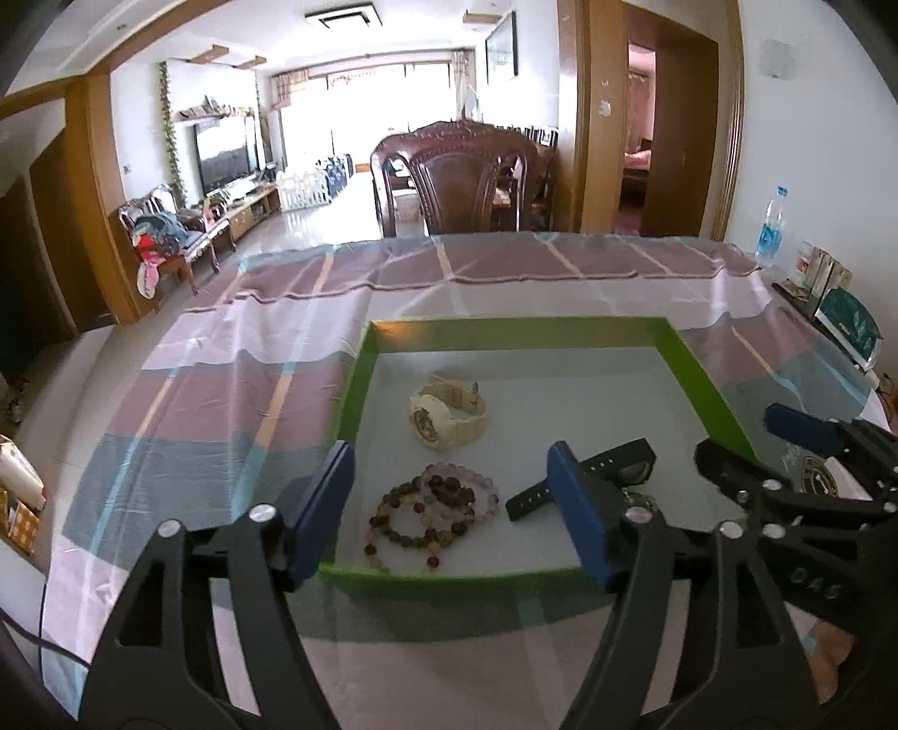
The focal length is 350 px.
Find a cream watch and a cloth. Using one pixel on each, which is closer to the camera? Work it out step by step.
Cream watch: at (438, 427), depth ≈ 24.6 cm
Cloth: at (229, 411), depth ≈ 29.1 cm
Depths: 24.6 < 29.1
Answer: cream watch
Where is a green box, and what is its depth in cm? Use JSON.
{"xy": [519, 333], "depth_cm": 29.2}
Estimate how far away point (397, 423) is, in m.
0.288
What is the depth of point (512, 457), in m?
0.259
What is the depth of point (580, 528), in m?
0.082
